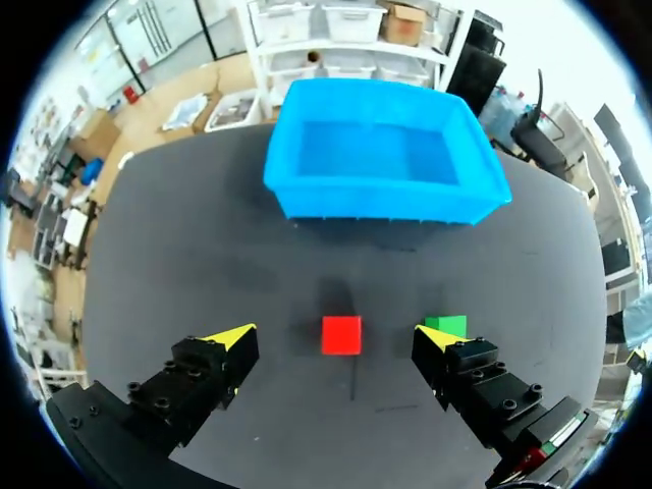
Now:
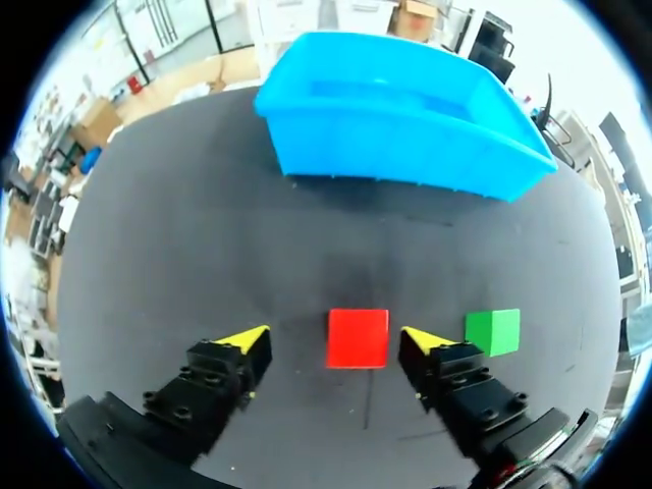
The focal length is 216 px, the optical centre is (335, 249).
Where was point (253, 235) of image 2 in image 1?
[267, 265]
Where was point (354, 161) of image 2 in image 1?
[338, 208]
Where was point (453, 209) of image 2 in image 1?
[419, 237]
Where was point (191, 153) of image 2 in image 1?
[207, 192]
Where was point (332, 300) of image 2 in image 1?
[325, 309]
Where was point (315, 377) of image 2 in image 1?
[315, 363]
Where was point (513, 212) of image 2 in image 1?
[477, 232]
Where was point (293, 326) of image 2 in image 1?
[300, 328]
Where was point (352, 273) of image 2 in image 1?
[339, 291]
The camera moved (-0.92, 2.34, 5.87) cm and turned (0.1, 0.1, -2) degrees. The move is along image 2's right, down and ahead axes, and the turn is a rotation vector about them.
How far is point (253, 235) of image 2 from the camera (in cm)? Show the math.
Match in image 1: (267, 265)
Lens distortion: small
Without the rotation = (267, 265) rotated by (-0.1, -0.1, 2) degrees = (266, 263)
Disparity in y = 263 − 235 = 28 px
Pixels from centre = 263 − 249 = 14 px
Depth = (focal length × move down − pixels from centre × move ahead) / disparity = (216 × 2.34 − 14 × 5.87) / 28 = (505.44 − 82.18) / 28 = 423.26 / 28 = 15.1 cm
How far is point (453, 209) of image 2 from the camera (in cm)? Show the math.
Match in image 1: (419, 237)
Lens distortion: too large to triangulate
Depth ≈ 15.5 cm
